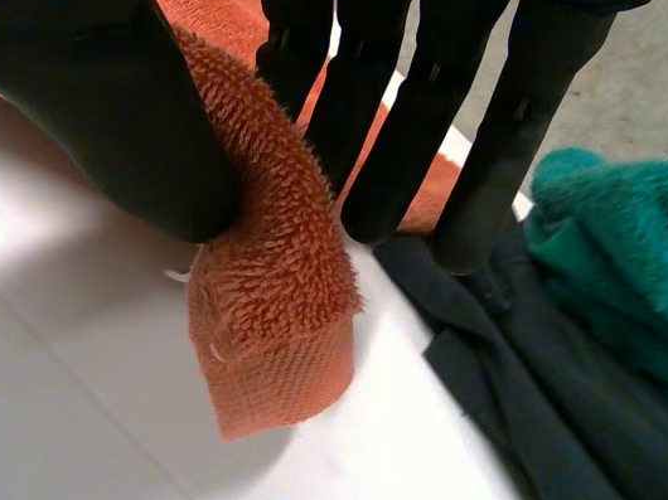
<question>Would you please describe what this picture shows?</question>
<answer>A black robotic hand is at an orange terry towel over a white surface, with dark and teal fabrics lying to the right.</answer>
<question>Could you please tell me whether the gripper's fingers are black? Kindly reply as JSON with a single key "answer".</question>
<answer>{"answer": "yes"}</answer>
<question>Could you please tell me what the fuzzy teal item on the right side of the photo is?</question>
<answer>It is a piece of fuzzy teal fabric, likely a towel.</answer>
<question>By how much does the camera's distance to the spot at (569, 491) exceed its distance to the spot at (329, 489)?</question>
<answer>about 37 mm</answer>
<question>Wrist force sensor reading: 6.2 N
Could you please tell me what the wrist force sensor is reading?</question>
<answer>It reads 6.2 N.</answer>
